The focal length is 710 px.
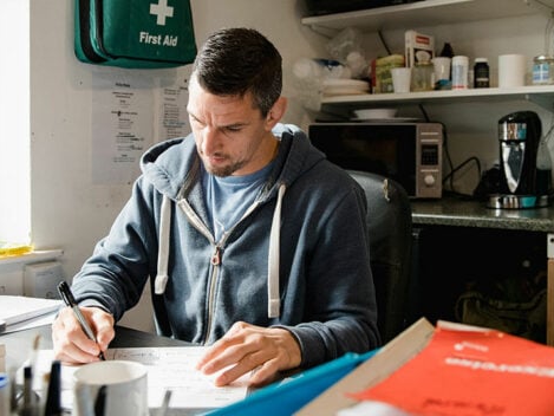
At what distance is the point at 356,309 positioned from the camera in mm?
1258

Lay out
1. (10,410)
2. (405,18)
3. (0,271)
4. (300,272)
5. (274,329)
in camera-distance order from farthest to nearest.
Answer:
(405,18) > (0,271) > (300,272) > (274,329) > (10,410)

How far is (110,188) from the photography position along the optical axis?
2.11 m

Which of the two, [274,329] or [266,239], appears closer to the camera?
[274,329]

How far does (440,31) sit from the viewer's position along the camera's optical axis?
9.55 feet

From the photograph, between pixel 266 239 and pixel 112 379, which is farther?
pixel 266 239

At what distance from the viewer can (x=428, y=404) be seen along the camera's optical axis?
0.53 meters

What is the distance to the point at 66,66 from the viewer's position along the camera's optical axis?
1.94m

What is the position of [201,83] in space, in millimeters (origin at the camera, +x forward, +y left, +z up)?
(1334, 143, 235)

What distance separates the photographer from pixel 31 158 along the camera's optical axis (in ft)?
6.09

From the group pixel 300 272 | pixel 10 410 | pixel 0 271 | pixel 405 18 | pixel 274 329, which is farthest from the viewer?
pixel 405 18

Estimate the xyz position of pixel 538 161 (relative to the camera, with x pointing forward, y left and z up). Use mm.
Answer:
(2518, -893, 160)

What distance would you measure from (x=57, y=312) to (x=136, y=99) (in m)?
0.95

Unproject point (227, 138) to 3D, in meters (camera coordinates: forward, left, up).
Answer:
(1.38, 0.10, 0.13)

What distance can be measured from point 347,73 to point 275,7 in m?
0.40

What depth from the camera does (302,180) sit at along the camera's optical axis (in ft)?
4.72

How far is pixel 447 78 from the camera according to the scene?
2.71m

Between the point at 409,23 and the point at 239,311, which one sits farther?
the point at 409,23

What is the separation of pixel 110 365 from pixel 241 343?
29 cm

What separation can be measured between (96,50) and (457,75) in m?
1.36

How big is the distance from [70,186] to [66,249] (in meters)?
0.18

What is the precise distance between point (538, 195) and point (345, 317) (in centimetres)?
140

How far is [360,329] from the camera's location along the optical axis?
1.22m
